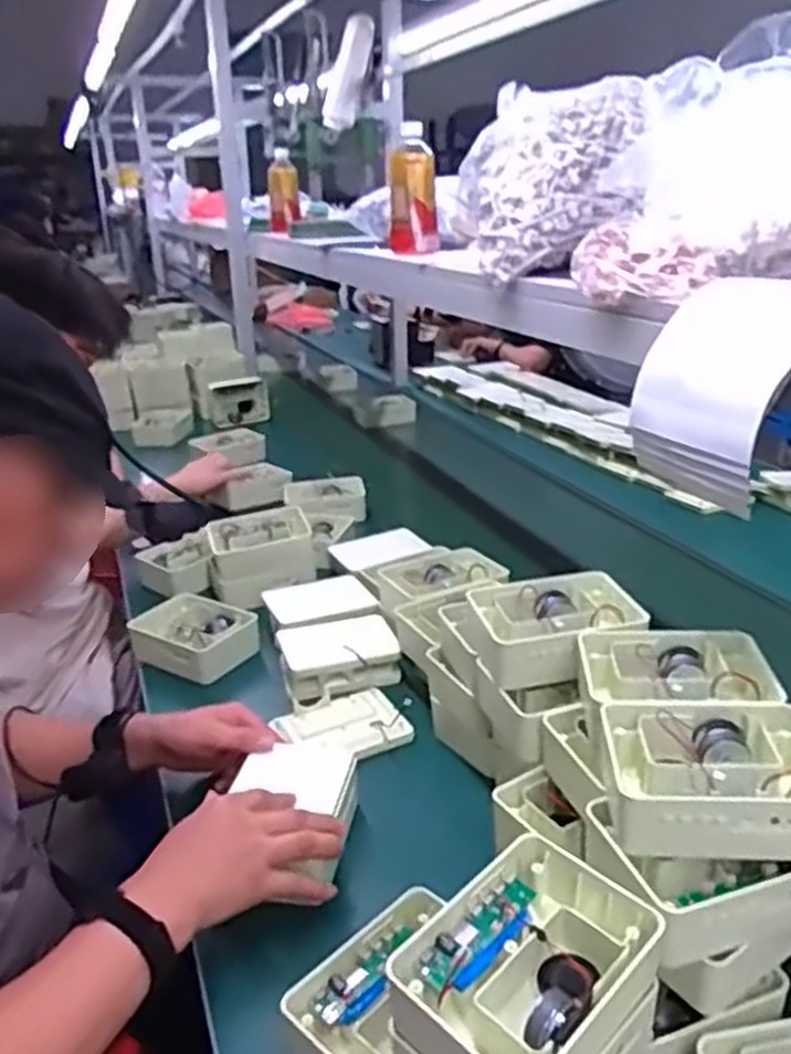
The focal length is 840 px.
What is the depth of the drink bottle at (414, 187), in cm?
126.1
